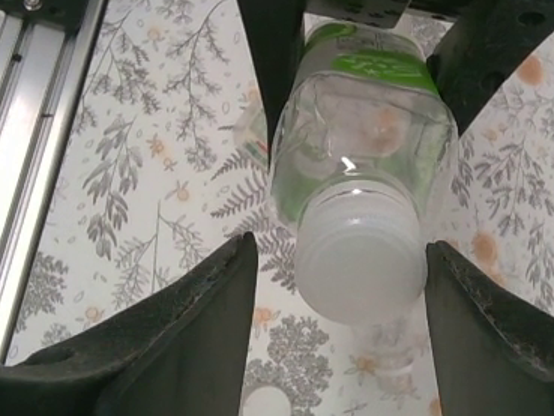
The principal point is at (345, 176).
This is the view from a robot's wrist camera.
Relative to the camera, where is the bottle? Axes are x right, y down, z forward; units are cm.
(0.6, -1.2, 17.5)
